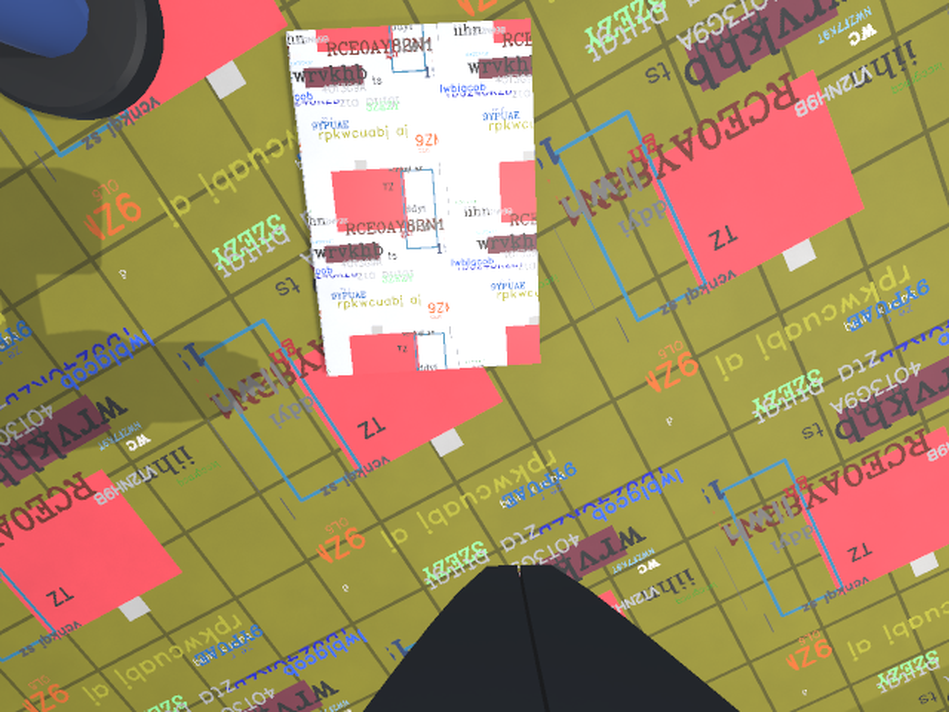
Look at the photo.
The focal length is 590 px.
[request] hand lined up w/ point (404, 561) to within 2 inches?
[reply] no
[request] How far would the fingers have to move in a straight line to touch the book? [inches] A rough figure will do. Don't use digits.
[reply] nine inches
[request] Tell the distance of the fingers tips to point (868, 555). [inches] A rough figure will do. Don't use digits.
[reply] fourteen inches
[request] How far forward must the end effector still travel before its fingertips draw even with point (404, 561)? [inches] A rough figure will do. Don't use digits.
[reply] nine inches
